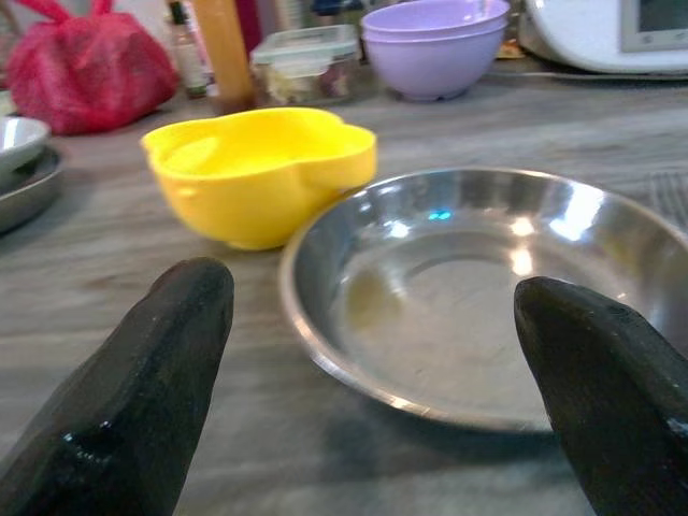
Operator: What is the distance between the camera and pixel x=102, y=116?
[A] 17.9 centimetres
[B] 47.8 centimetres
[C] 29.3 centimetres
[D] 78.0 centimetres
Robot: B
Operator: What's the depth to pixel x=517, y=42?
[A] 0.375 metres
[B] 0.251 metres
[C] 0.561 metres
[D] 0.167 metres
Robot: C
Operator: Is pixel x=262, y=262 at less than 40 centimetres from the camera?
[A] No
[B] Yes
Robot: B
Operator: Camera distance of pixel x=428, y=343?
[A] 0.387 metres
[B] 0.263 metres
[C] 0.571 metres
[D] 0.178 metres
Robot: D
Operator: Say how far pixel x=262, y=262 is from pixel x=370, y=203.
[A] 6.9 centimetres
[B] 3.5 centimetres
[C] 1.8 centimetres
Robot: A
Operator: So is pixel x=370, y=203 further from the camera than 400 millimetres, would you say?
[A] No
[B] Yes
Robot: A
